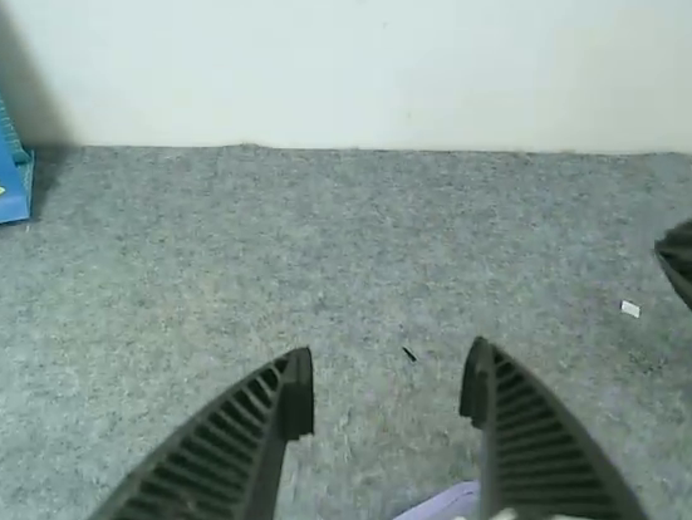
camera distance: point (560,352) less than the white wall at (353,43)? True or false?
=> True
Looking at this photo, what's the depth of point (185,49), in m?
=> Point (185,49) appears at a camera distance of 0.495 m.
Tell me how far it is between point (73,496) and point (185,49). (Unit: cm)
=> The direct distance between point (73,496) and point (185,49) works out to 35.9 cm.
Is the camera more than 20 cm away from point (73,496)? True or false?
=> True
